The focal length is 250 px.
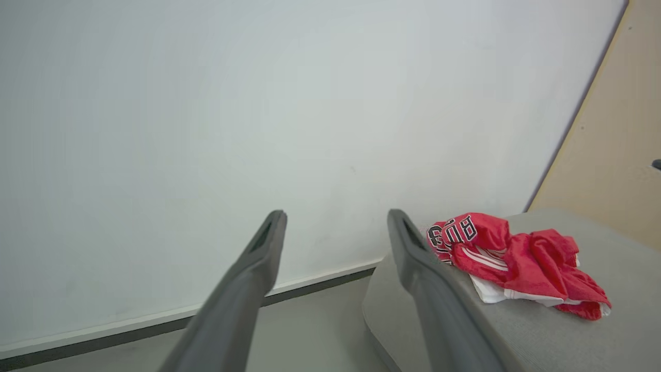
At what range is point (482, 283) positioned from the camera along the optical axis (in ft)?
1.55

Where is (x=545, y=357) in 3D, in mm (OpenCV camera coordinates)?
(335, 249, 372)

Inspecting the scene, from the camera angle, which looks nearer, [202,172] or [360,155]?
[202,172]

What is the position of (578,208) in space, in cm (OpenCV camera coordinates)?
(134.0, 6.1, 131.0)

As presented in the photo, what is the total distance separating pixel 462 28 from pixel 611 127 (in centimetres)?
115.0

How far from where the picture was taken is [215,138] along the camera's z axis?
1.612 ft

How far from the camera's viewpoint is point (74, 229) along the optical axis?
1.420ft

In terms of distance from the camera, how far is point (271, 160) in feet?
1.88

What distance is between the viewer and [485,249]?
0.53m

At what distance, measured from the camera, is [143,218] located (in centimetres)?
48.7

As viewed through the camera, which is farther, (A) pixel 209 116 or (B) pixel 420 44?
(B) pixel 420 44

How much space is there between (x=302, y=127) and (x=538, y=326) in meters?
0.59

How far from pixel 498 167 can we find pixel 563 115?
55.1cm

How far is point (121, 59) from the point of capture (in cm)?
37.1

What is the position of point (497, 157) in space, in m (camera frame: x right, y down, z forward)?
(0.734, -0.179, 1.095)

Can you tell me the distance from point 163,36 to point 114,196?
0.957 ft

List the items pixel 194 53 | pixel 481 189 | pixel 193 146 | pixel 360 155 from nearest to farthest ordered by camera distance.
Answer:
pixel 194 53 → pixel 193 146 → pixel 360 155 → pixel 481 189

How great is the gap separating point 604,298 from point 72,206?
2.996ft

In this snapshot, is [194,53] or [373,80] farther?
[373,80]

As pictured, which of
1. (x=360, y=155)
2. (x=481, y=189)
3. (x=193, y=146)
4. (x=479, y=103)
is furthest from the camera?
(x=481, y=189)

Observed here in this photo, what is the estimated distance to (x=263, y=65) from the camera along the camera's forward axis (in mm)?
479

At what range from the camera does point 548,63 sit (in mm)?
976

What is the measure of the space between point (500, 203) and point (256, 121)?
4.427ft
